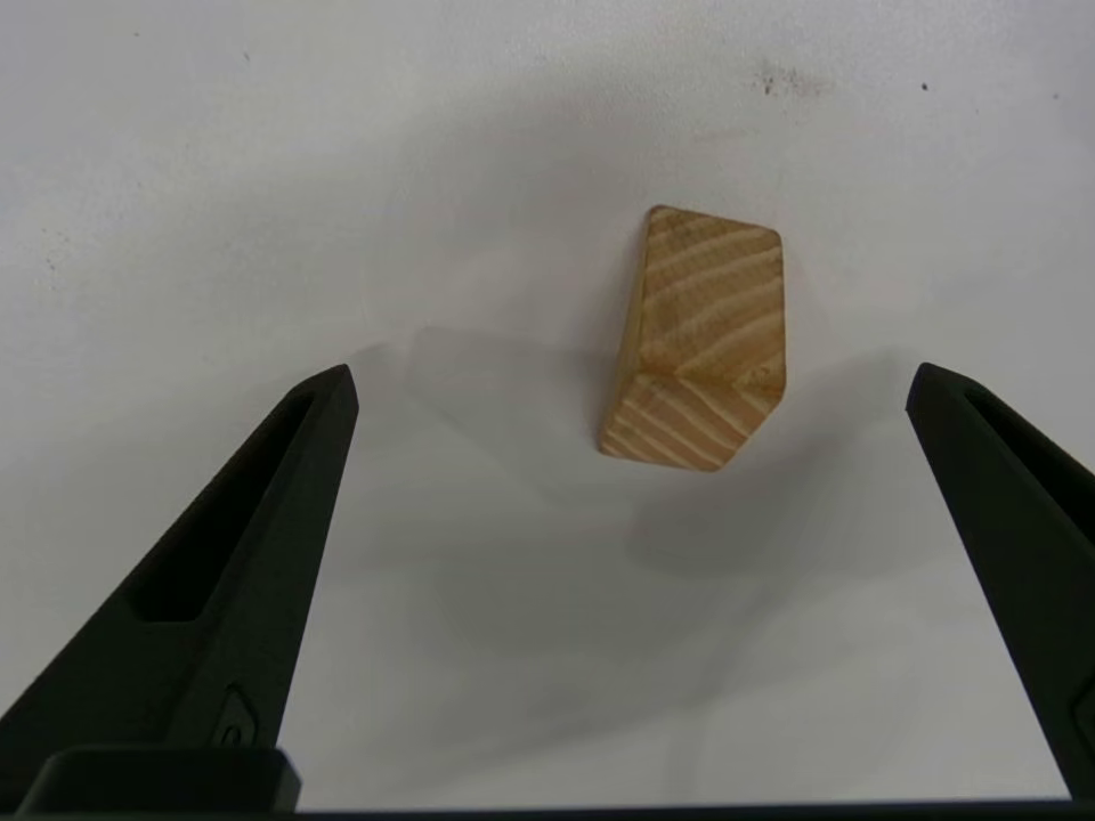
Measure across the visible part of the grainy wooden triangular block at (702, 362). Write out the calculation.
Actual size ~ 4.7 cm
Endpoints: (679, 467), (734, 221)
Size in the image = sqrt((734 - 679)**2 + (467 - 221)**2) = 252 px
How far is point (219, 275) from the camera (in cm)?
13.5
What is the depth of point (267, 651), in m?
0.085
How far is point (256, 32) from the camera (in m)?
0.123
